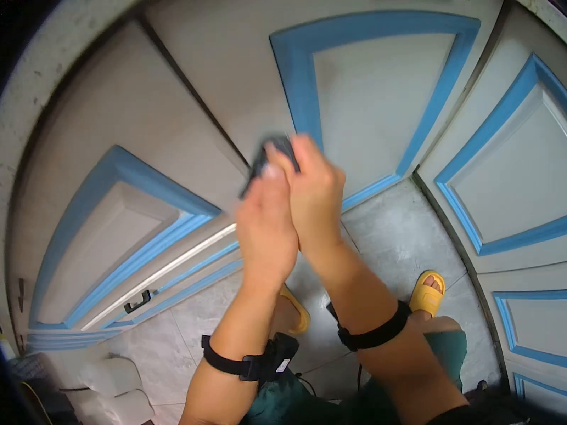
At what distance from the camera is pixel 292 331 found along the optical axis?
61.0cm

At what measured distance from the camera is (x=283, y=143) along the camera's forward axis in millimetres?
192

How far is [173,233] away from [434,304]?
710mm

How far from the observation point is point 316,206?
0.19 m

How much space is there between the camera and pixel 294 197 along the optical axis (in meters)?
0.20

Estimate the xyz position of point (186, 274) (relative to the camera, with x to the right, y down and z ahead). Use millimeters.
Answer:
(-214, 132, 427)

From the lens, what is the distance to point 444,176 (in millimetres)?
463

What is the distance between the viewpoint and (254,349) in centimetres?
19.5

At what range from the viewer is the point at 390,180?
0.53m

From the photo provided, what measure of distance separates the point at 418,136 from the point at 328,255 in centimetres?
33.0

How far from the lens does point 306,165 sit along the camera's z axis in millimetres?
191

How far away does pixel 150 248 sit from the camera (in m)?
0.26

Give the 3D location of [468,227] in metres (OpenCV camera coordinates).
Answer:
(0.495, 0.035, 0.425)

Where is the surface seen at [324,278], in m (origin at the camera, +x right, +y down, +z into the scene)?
(0.040, 0.066, 0.208)
